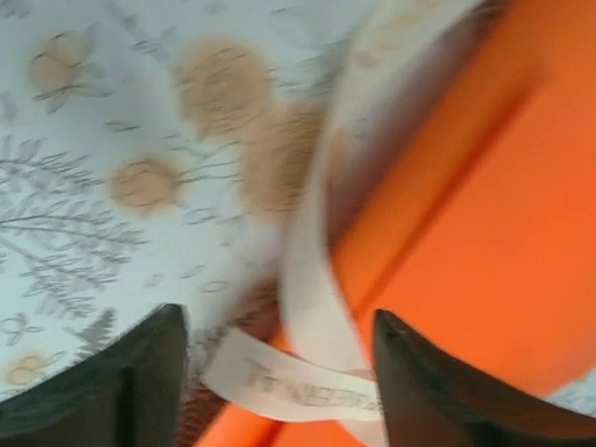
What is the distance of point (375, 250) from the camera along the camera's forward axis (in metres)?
0.195

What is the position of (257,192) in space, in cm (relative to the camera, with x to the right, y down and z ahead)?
(-1.5, -1.1, 19.8)

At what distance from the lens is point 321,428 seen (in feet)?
0.749

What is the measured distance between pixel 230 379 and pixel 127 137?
100 mm

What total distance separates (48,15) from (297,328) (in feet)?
0.419

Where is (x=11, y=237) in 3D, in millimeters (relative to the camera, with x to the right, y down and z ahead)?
(-87, 4, 157)

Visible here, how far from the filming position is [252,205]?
0.200 meters

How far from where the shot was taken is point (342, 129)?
20.4 centimetres

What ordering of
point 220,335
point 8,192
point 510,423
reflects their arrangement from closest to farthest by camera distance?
1. point 510,423
2. point 8,192
3. point 220,335

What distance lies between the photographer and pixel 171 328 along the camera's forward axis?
5.02 inches

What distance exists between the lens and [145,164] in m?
0.168

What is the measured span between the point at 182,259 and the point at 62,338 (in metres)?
0.051

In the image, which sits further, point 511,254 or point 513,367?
point 513,367

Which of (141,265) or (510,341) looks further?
(510,341)

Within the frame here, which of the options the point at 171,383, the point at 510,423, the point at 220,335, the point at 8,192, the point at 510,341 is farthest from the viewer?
the point at 510,341

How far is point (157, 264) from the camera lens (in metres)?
0.191

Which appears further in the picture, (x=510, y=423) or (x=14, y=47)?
(x=14, y=47)

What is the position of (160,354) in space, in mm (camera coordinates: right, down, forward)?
(-30, 29, 116)

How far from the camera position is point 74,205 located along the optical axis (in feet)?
0.535

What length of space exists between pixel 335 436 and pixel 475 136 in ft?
0.470

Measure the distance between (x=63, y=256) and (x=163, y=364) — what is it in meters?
0.073

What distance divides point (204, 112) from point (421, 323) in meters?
0.126

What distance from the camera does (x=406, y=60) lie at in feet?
0.665
